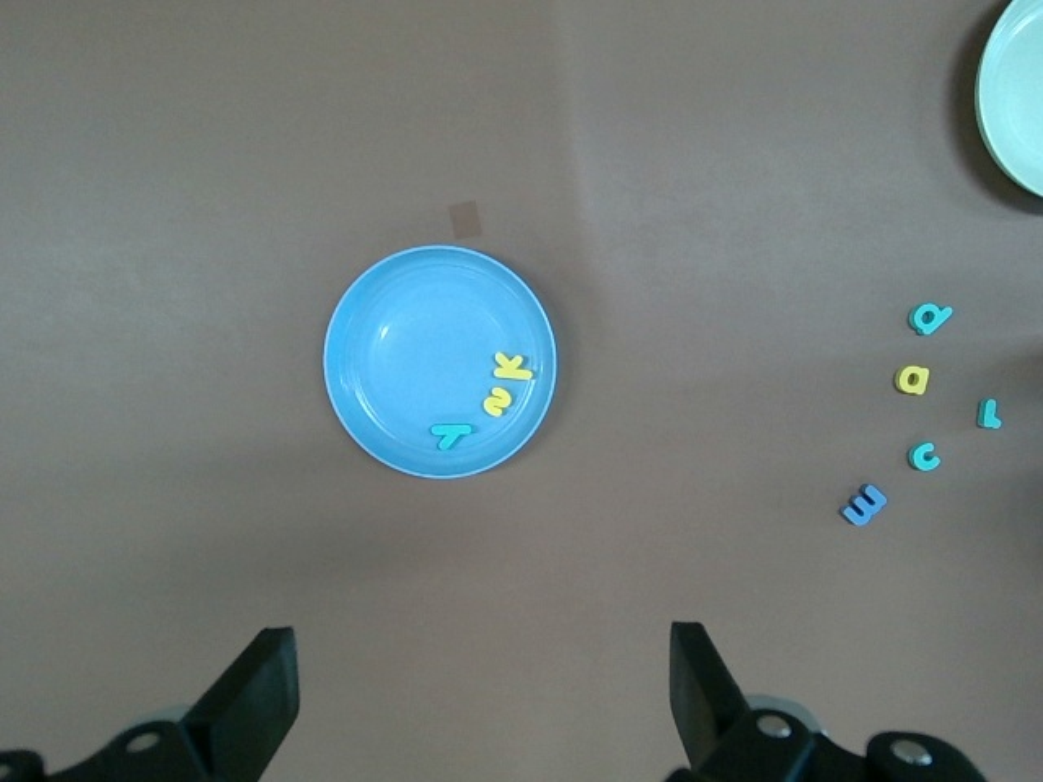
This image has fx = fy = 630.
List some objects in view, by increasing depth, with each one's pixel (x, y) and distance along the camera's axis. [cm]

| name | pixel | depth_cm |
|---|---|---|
| yellow letter | [507, 369] | 55.1 |
| blue letter | [926, 318] | 55.4 |
| blue plate | [440, 362] | 55.5 |
| yellow letter | [499, 399] | 55.6 |
| teal letter | [448, 434] | 55.9 |
| blue letter | [988, 417] | 56.0 |
| yellow letter | [910, 380] | 56.0 |
| blue letter | [921, 456] | 56.6 |
| blue letter | [862, 507] | 57.1 |

